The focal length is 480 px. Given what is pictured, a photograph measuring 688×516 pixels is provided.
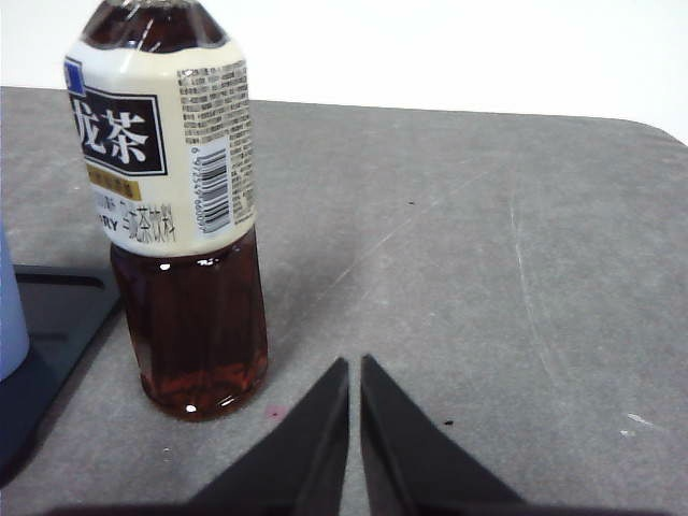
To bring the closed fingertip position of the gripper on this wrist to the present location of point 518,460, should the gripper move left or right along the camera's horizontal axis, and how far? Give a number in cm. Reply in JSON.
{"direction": "right", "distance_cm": 7.9}

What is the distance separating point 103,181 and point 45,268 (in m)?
0.193

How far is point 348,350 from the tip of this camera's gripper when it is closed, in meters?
0.167

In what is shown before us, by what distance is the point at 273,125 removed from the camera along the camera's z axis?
598mm

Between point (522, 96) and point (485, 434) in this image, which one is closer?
point (485, 434)

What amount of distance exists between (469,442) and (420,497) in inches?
7.49

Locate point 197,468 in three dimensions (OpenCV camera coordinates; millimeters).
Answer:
(-70, 96, 221)

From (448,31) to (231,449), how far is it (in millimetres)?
582

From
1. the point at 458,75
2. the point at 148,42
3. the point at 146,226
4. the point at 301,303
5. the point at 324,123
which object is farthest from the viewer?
the point at 458,75

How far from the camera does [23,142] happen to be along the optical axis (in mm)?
506

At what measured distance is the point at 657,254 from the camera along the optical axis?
1.311 feet

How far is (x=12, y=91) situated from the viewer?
2.101ft

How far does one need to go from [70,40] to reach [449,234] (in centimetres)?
56.3

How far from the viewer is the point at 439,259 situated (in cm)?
37.4

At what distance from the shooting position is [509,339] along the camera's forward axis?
304 millimetres

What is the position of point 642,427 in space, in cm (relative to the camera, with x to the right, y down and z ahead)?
(15.2, 9.0, 25.5)

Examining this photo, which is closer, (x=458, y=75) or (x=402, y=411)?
(x=402, y=411)

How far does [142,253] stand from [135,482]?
10.5cm

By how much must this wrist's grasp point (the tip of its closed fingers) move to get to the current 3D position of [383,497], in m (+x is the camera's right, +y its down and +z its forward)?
(0.005, 0.015, -0.033)

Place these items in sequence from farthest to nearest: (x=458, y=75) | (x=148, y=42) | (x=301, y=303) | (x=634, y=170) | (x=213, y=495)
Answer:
(x=458, y=75) > (x=634, y=170) > (x=301, y=303) > (x=148, y=42) > (x=213, y=495)

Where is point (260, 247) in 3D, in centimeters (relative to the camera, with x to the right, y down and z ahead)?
(-7.1, -0.7, 37.2)

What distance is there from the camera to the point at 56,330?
0.282 metres

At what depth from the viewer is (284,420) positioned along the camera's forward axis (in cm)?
8.9

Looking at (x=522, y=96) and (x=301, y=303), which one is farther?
(x=522, y=96)

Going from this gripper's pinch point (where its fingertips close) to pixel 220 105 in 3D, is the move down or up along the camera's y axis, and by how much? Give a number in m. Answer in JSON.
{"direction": "up", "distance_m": 0.082}

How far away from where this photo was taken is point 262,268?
351 mm

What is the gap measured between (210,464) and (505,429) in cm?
14.6
